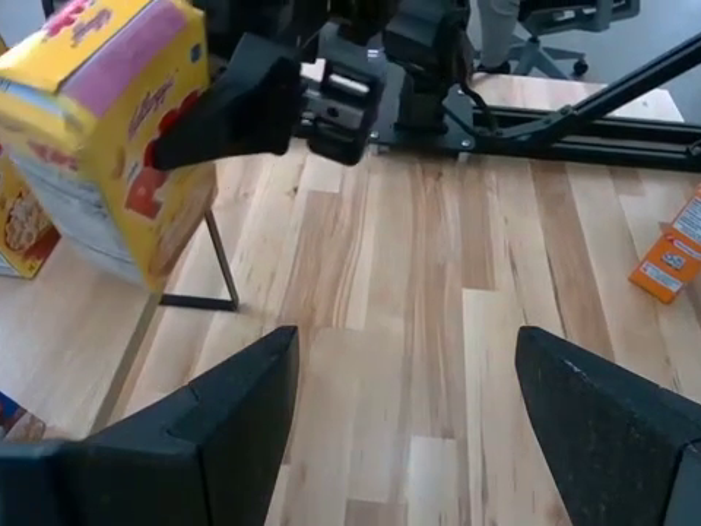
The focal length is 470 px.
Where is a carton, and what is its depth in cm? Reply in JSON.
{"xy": [81, 95], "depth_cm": 14.2}
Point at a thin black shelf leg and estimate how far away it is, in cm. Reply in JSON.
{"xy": [203, 300], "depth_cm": 42.7}
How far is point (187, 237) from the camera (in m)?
0.254
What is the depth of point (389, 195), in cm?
52.3
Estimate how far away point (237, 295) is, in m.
0.422
